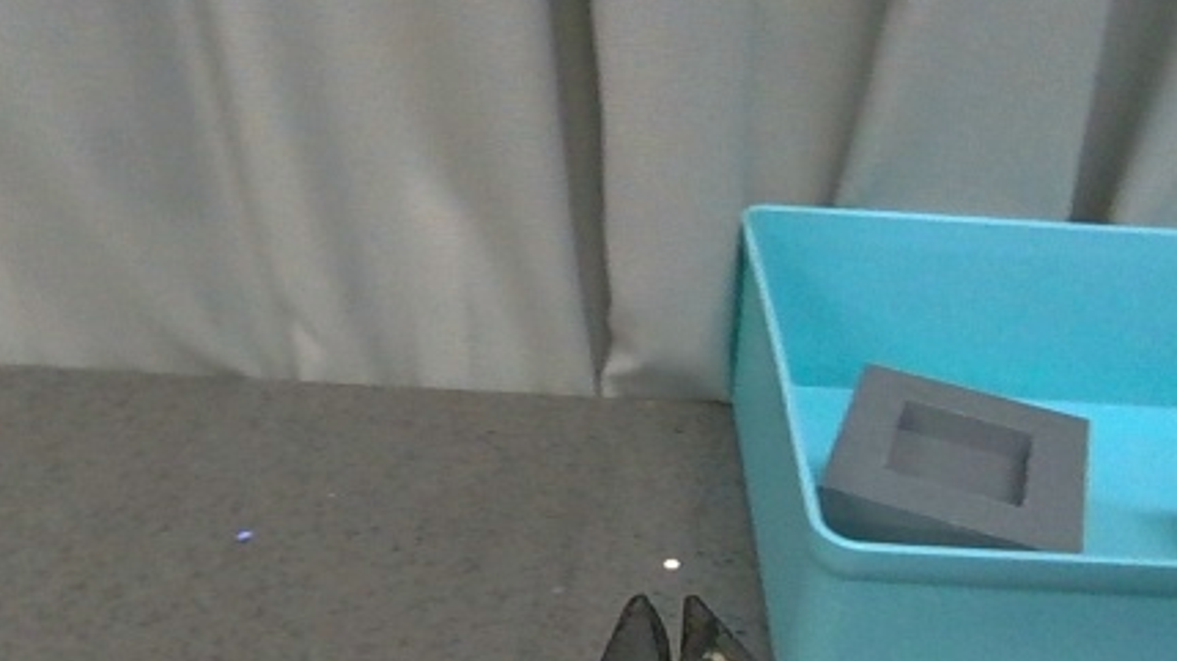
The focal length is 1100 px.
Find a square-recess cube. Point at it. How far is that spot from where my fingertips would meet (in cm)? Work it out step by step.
Where the fingertips would meet: pixel (654, 635), depth ≈ 10.2 cm
Square-recess cube: pixel (939, 462), depth ≈ 41.8 cm
Forward = object depth - fingertip depth = 41.8 - 10.2 = 31.6 cm
Right of the fingertips ≈ 14.1 cm
Down from the fingertips ≈ -0.9 cm
Total distance = √(forward² + right² + down²) = √(31.6² + 14.1² + (-0.9)²) = 34.6 cm
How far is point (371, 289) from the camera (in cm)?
55.3
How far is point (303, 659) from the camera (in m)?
0.423
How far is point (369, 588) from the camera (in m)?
0.457
